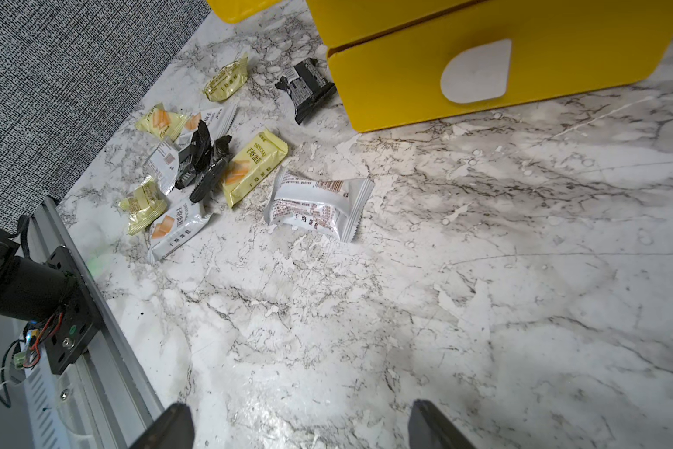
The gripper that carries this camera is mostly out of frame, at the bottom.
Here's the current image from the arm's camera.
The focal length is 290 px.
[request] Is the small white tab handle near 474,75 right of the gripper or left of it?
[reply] right
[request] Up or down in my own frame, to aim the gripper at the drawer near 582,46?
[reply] up
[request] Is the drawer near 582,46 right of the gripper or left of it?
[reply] right
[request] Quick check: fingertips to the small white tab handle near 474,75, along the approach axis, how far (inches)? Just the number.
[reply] 6.1
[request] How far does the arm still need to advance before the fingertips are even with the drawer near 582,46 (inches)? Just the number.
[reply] 5.5
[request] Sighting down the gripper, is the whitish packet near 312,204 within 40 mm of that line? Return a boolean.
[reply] True
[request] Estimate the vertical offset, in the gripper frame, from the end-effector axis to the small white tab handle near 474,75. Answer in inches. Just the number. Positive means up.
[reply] 3.9
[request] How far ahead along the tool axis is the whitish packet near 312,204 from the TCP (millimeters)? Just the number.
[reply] 168
